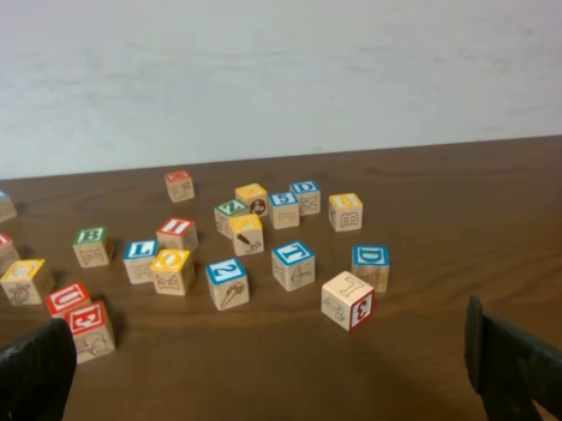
Compared with the blue-faced cube at (293, 256), is the yellow block at (171, 258) on the right or the left in the picture?
=> left
Does the green-lettered cube at (94, 246) lie within 52 cm of the gripper's fingertips in a direct line?
=> Yes
